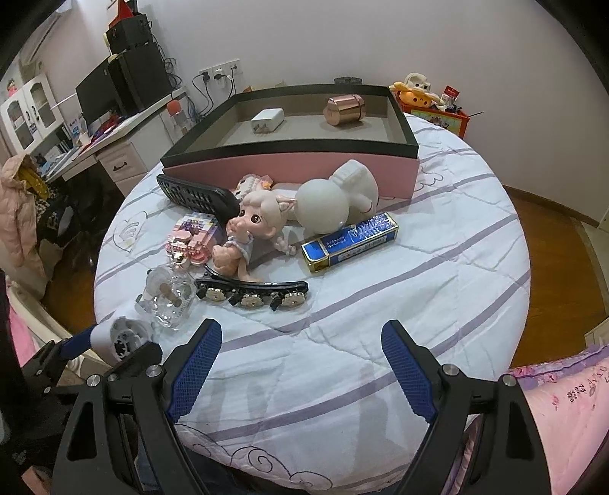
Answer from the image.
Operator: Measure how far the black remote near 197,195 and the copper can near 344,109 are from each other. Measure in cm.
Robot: 23.9 cm.
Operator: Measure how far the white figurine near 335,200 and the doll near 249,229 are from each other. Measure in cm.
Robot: 6.7 cm.
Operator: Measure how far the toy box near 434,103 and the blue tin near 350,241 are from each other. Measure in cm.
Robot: 101.4 cm.
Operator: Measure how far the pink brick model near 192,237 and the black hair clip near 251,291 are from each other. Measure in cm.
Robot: 7.7 cm.
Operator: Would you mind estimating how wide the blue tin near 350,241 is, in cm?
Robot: 2.4 cm.
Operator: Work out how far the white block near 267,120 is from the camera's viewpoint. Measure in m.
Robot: 0.311 m.
